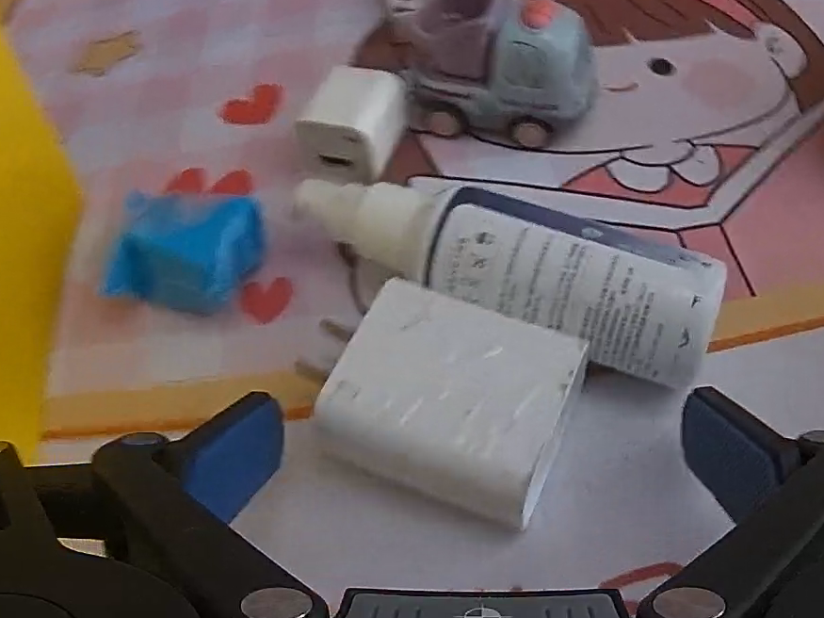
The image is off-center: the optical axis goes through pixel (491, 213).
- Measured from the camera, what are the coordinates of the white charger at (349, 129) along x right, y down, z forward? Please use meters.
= (-0.040, -0.029, 0.202)
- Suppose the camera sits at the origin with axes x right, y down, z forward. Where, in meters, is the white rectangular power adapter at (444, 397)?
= (-0.009, 0.035, 0.145)
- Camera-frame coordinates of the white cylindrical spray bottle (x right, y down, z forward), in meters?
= (0.035, 0.017, 0.154)
